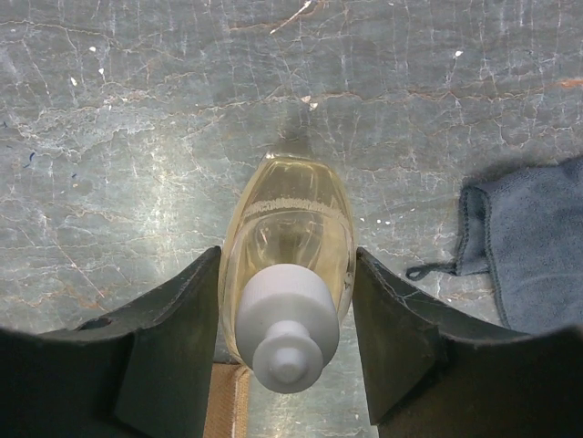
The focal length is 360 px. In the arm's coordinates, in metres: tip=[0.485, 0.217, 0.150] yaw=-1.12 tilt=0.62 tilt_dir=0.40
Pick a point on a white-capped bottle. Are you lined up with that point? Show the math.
White-capped bottle: pixel (286, 276)
Going straight down, the gripper lands at: (287, 260)
Gap right in the image ~ -0.002 m
Gap up in the image ~ 0.010 m (as if seen from straight overhead; perspective puts the point's pixel below the landing spot)
Image right, in the arm's axes = (cos(yaw), sin(yaw)) = (cos(-1.12), sin(-1.12)) = (0.436, -0.900)
Image up, in the arm's axes = (-sin(yaw), cos(yaw)) = (0.900, 0.436)
Move = gap right * image right + gap up * image up = -0.002 * (0.436, -0.900) + 0.010 * (0.900, 0.436) = (0.008, 0.006) m
New position = tip + move = (0.485, 0.217) + (0.008, 0.006) = (0.493, 0.223) m
Distance to move = sqrt(0.008**2 + 0.006**2) = 0.010 m
Lined up (within 0.02 m)? 0.010 < 0.02, so yes
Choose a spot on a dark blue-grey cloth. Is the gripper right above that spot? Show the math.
Dark blue-grey cloth: pixel (523, 218)
Going straight down, the gripper lands at: (287, 260)
Gap right in the image ~ 0.191 m
Gap up in the image ~ -0.016 m (as if seen from straight overhead; perspective puts the point's pixel above the landing spot)
Image right, in the arm's axes = (cos(yaw), sin(yaw)) = (cos(-1.12), sin(-1.12)) = (0.436, -0.900)
Image up, in the arm's axes = (-sin(yaw), cos(yaw)) = (0.900, 0.436)
Move = gap right * image right + gap up * image up = 0.191 * (0.436, -0.900) + (-0.016) * (0.900, 0.436) = (0.069, -0.179) m
New position = tip + move = (0.485, 0.217) + (0.069, -0.179) = (0.554, 0.038) m
Distance to move = sqrt(0.069**2 + (-0.179)**2) = 0.192 m
Lined up (within 0.02 m)? 0.192 >= 0.02, so no
